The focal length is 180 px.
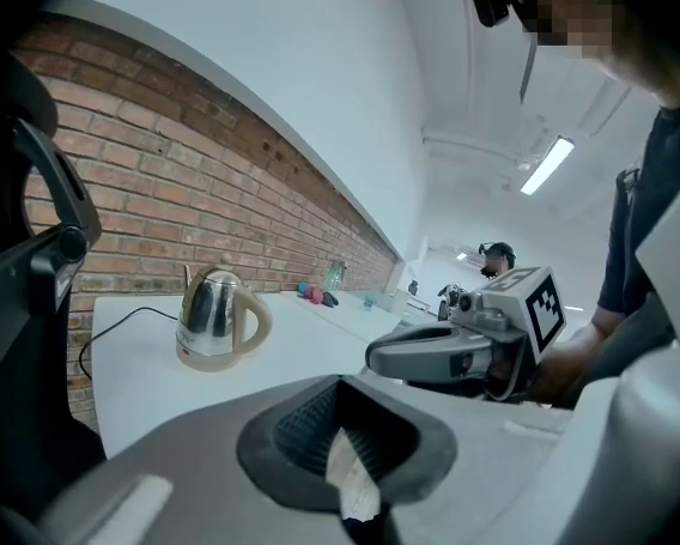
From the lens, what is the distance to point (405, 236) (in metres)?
2.675

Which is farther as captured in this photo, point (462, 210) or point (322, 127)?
point (462, 210)

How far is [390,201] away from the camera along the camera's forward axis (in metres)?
1.653

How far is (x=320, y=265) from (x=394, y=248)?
1.514 meters

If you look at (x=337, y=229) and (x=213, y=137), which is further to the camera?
(x=337, y=229)

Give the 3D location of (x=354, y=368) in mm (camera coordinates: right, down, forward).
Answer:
(48, 302, 525)

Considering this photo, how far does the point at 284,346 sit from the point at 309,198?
0.767 metres

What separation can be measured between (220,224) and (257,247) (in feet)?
0.672

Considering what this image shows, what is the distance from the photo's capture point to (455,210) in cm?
307.9

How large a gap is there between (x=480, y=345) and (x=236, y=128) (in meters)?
0.830

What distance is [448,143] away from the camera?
182.2 centimetres

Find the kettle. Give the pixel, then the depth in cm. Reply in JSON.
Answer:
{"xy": [218, 318], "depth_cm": 30.6}

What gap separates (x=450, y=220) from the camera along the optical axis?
10.458 ft

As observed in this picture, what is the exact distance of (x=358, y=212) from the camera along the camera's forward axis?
4.832 ft

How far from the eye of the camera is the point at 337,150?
31.07 inches

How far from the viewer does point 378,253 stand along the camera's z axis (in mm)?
2329

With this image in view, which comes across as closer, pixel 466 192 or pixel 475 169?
pixel 475 169

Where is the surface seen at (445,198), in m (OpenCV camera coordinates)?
(2.047, -1.467, 3.123)
